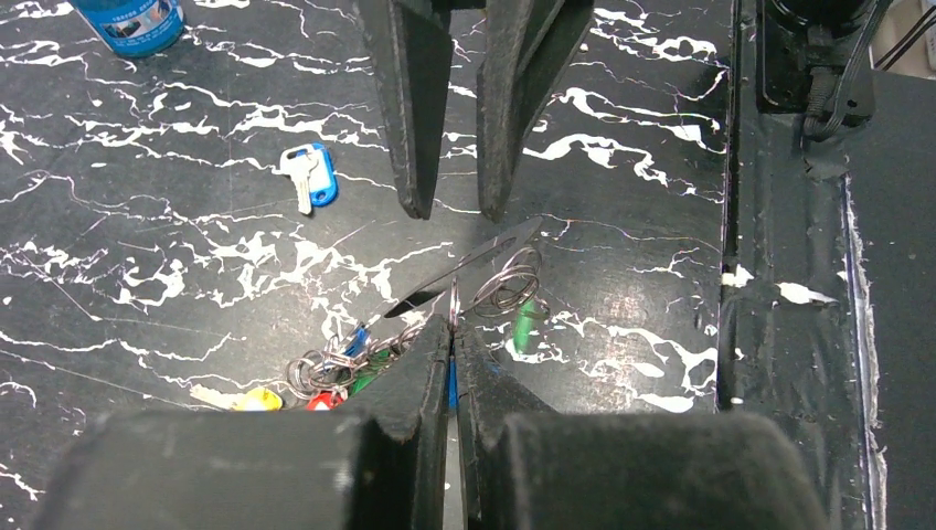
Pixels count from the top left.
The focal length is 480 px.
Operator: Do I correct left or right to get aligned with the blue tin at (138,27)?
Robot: I'm going with left.
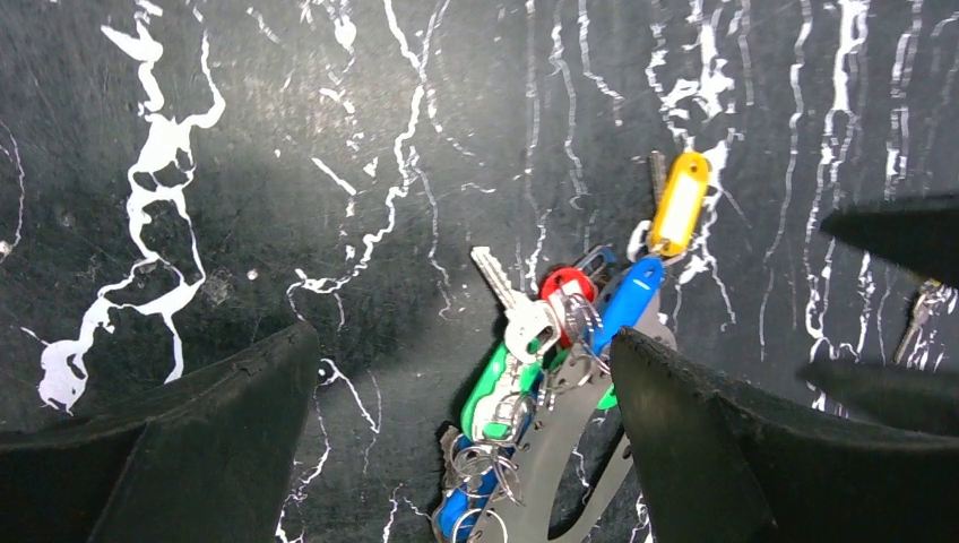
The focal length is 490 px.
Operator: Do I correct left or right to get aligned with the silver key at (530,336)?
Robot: I'm going with right.
